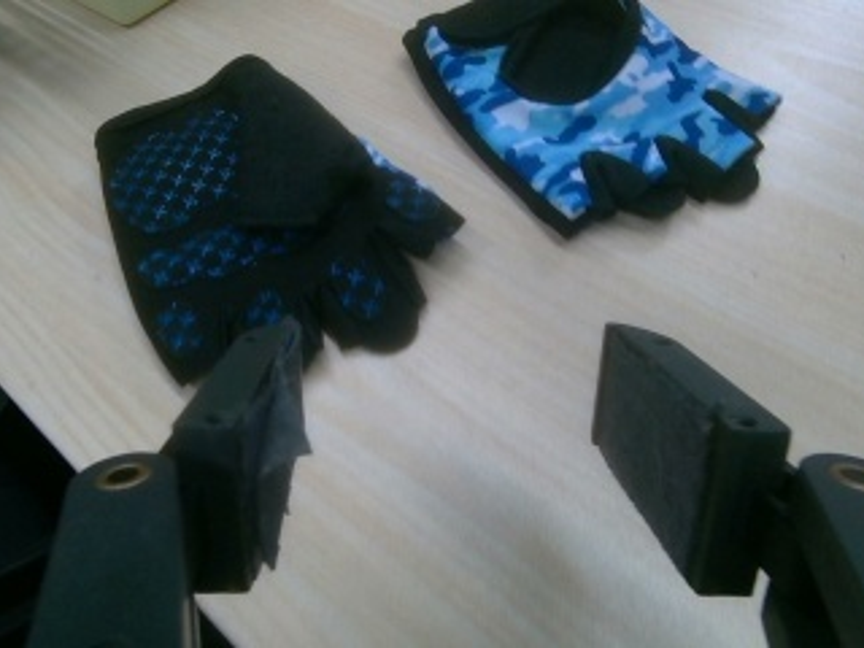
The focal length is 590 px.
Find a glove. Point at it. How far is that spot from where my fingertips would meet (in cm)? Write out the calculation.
Where the fingertips would meet: at (442, 358), depth ≈ 11.2 cm
Glove: at (614, 130), depth ≈ 18.7 cm
Ahead = object depth - fingertip depth = 18.7 - 11.2 = 7.5 cm
Right of the fingertips ≈ 6.1 cm
Down from the fingertips ≈ -6.8 cm
Total distance = √(ahead² + right² + down²) = √(7.5² + 6.1² + (-6.8)²) = 11.8 cm
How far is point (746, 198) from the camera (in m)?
0.175
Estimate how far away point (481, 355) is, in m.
0.155
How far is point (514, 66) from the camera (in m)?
0.202
